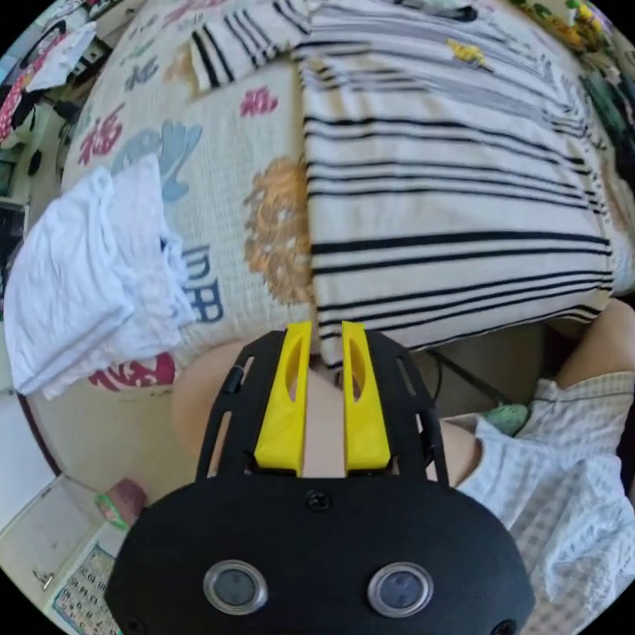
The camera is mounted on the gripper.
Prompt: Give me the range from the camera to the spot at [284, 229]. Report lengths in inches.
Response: 10.8

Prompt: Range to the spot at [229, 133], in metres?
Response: 0.251

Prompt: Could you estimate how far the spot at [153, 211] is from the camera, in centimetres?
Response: 23.3

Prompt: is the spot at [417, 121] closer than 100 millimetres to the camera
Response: No.

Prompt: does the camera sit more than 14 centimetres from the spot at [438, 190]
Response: Yes.

